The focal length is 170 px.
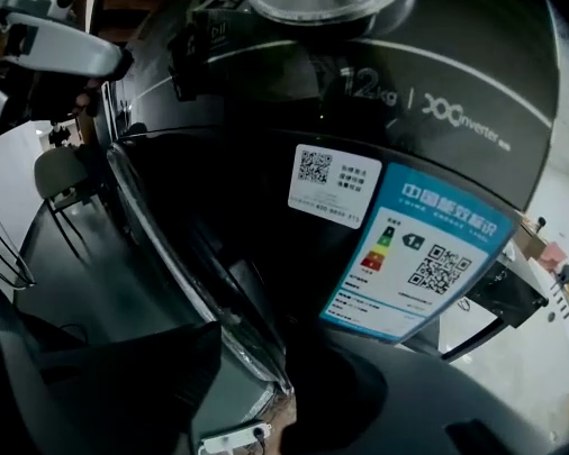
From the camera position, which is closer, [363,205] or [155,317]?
[363,205]

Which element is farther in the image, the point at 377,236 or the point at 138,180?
the point at 138,180

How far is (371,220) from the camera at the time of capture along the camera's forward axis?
7.8 centimetres

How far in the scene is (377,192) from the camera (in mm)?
71

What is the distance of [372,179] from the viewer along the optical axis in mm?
70

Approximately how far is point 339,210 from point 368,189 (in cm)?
1.7

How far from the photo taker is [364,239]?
8.3cm

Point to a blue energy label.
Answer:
(422, 254)

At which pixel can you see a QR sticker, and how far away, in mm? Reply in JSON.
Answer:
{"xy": [334, 182], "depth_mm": 78}

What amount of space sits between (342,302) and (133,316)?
3.169 feet

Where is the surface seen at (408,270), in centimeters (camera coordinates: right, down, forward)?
(6.5, 2.1, 7.8)

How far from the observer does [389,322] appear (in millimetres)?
97

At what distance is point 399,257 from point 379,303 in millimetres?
35

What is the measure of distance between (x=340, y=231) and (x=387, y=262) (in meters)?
0.03

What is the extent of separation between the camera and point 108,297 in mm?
577

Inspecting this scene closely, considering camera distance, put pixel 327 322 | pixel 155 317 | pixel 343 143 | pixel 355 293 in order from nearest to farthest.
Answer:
pixel 343 143 < pixel 355 293 < pixel 327 322 < pixel 155 317

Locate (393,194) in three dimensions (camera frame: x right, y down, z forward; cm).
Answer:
(4.7, -1.4, 6.9)

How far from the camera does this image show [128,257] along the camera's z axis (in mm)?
831

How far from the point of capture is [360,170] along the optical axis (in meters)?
0.07
